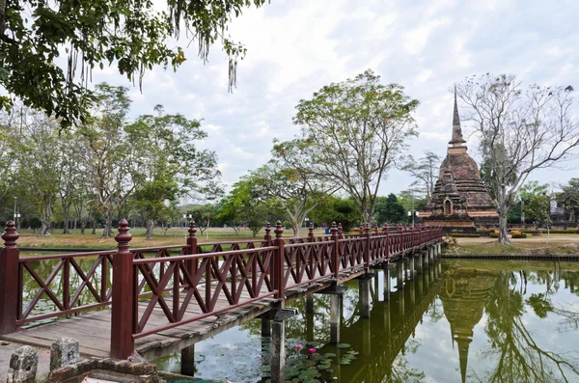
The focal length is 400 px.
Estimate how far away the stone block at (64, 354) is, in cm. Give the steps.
Endpoints: (63, 336), (63, 366)
True size ≈ 22.5 cm
Apparent size = 366 − 336 = 30 px
Distance from the camera = focal length × true size / apparent size = 400 × 22.5 / 30 = 300.0 cm
